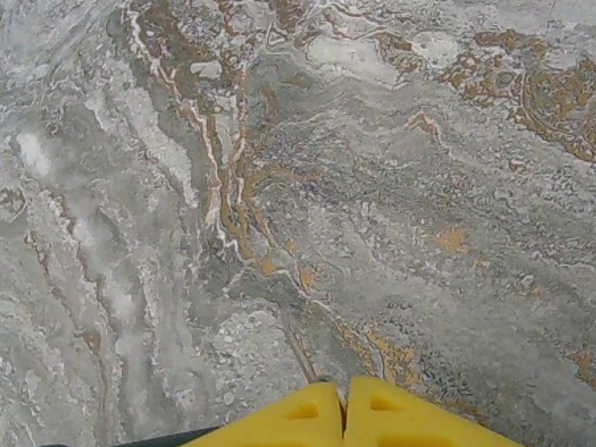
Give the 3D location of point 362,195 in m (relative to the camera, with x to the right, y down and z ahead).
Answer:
(0.021, -0.009, 0.168)

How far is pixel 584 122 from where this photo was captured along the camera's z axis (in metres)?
0.141

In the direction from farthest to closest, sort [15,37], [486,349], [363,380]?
1. [15,37]
2. [486,349]
3. [363,380]

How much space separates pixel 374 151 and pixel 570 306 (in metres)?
0.075

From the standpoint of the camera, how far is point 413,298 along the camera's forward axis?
0.499 feet

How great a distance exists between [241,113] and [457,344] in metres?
0.115

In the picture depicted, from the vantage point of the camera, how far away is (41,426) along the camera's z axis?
8.09 inches

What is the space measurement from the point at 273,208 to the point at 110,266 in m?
0.074

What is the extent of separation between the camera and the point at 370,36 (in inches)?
7.12

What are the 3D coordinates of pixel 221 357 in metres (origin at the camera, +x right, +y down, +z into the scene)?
(-0.025, 0.045, 0.177)

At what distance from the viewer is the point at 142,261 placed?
0.203 m

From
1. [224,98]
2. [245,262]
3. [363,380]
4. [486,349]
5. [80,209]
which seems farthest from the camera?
[80,209]

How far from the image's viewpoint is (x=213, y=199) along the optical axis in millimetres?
195

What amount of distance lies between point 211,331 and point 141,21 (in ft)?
0.481

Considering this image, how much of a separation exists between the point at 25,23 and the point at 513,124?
10.04 inches

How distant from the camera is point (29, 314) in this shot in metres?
0.223

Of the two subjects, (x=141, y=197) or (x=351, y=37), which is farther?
(x=141, y=197)

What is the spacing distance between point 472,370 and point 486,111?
7.8cm

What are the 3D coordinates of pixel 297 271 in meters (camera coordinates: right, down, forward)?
(0.000, 0.016, 0.172)

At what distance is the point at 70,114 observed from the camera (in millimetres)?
244

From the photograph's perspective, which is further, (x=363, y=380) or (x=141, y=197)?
(x=141, y=197)

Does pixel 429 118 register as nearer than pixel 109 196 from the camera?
Yes

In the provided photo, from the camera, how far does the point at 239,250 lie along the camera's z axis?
0.184m
